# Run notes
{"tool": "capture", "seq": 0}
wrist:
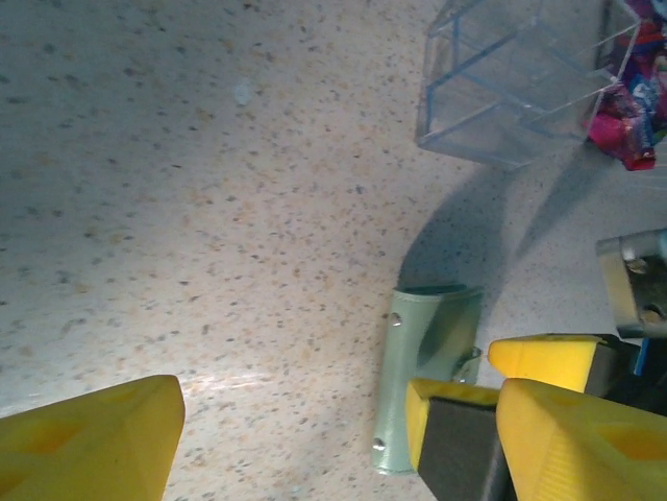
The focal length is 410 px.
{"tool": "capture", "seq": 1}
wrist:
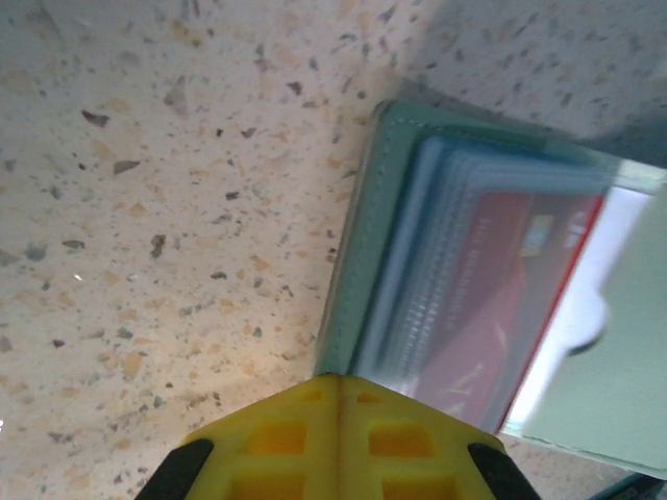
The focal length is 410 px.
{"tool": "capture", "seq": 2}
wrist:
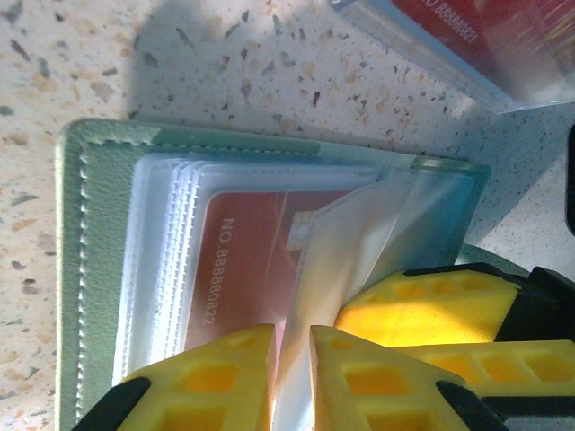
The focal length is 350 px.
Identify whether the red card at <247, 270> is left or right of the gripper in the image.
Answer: left
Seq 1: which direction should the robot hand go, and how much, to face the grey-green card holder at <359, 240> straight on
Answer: right by 0.4 centimetres; up by 3.6 centimetres
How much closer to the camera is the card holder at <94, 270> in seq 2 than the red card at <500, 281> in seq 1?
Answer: 3.0 centimetres
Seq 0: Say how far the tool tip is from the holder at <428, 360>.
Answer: 14.4 centimetres
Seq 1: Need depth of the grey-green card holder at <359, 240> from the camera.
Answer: 8.6 centimetres
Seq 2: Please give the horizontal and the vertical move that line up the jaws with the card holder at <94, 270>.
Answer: left by 4.0 centimetres; up by 3.0 centimetres
